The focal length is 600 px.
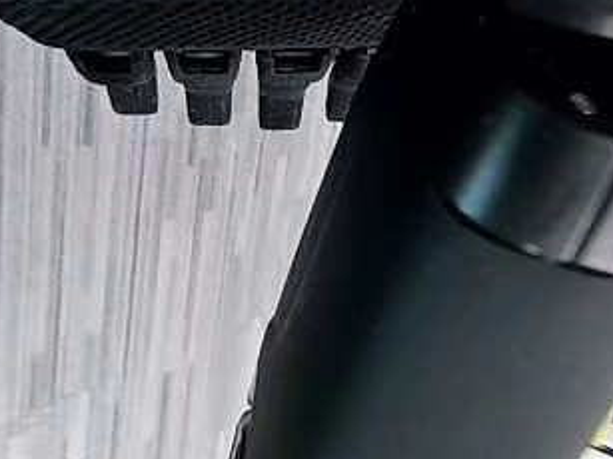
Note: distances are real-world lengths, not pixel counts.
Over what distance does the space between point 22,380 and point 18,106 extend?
38.7 cm

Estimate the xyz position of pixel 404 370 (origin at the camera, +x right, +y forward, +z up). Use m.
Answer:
(0.010, 0.065, -0.014)

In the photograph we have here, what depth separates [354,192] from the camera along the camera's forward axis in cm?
6.5

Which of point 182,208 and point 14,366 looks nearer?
point 14,366

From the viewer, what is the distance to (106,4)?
0.082 m

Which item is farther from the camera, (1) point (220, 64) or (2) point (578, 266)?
(1) point (220, 64)

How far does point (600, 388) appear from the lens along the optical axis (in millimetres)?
67

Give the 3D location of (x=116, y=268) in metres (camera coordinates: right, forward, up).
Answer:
(-0.291, 0.934, -0.061)

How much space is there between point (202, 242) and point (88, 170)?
318mm

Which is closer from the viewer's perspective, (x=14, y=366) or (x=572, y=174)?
(x=572, y=174)

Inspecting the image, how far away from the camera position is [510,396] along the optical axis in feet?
0.215

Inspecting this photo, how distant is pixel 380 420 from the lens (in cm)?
6.9

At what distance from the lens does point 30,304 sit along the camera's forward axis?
0.812 meters

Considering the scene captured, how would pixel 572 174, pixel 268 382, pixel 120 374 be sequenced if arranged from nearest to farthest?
pixel 572 174, pixel 268 382, pixel 120 374

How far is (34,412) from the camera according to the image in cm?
88.3

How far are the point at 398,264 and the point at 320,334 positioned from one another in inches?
0.55

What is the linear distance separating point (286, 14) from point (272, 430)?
55mm

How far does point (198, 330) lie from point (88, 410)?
25.8 centimetres

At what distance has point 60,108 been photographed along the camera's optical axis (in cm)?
75.2

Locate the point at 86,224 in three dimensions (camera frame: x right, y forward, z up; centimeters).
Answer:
(-31.1, 85.1, 0.6)

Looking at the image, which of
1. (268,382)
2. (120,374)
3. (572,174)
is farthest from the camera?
(120,374)

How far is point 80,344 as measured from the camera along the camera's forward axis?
0.919 m

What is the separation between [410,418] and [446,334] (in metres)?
0.011
